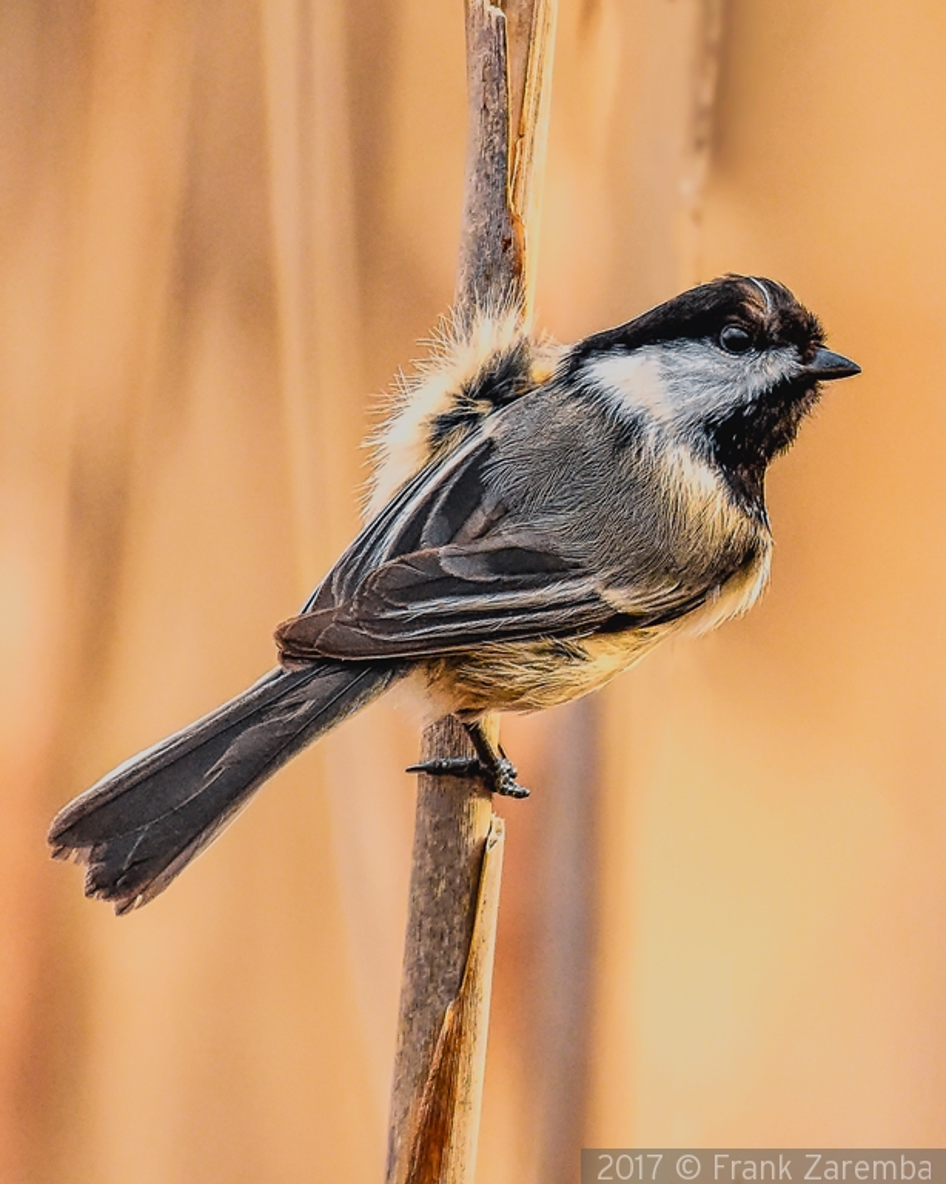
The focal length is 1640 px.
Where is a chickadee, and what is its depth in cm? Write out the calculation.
Position in the image: (506, 554)
Edge pixels: (87, 874), (814, 319)
Span in the image = √((814 − 87)² + (874 − 319)²) = 915 px
True span ≈ 11.5 cm
Depth = focal length × true span / span in the image = 1640 × 11.5 / 915 = 20.6 cm
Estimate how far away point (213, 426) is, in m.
0.248
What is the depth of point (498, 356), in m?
0.216
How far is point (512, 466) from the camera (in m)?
0.207
